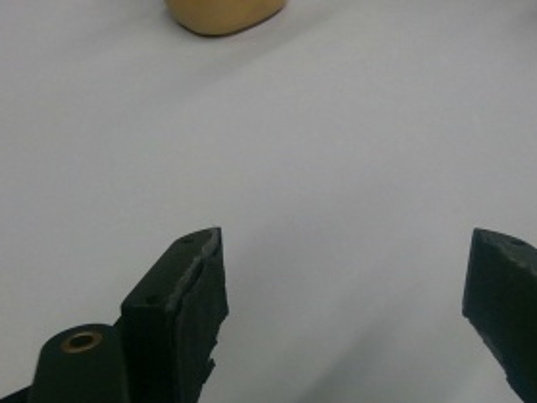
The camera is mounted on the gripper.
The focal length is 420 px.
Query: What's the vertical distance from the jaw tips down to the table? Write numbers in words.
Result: Six centimetres
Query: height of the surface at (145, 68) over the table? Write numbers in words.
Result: Zero centimetres
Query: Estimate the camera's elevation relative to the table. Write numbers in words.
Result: Sixteen centimetres
